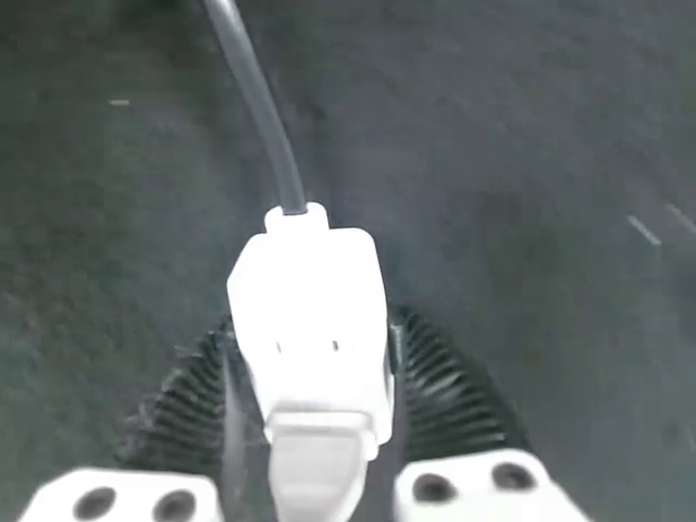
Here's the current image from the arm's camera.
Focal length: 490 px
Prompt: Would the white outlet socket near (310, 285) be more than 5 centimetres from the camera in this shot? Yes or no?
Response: yes

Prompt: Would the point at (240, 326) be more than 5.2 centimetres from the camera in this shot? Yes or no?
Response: yes

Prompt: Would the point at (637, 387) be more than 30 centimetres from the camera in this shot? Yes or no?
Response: no

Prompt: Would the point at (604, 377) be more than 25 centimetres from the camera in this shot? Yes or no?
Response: no

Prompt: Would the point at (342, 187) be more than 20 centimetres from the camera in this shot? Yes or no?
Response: no

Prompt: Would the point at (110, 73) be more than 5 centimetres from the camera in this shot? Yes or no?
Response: yes

